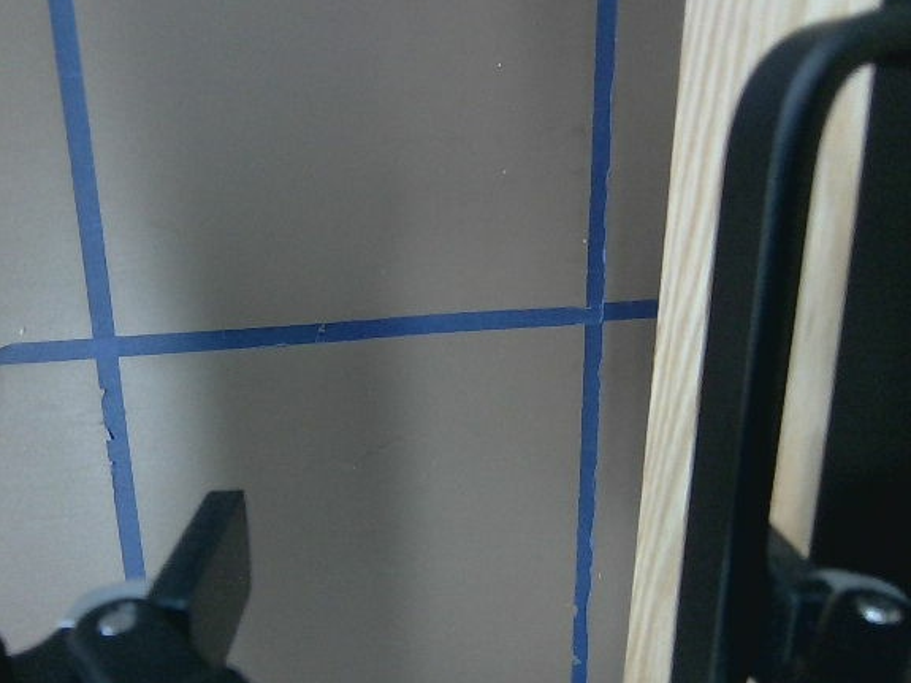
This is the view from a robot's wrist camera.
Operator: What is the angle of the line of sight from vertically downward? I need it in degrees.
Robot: 20°.
